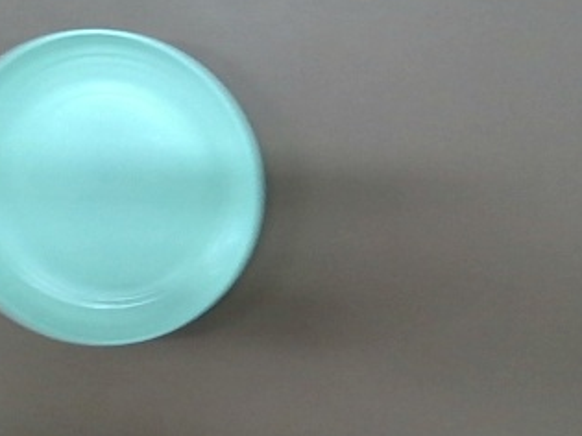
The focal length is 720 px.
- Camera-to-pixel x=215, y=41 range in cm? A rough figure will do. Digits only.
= 44
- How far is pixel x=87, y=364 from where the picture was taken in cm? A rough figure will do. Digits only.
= 48
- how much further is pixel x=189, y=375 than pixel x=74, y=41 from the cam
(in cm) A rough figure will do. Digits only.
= 7
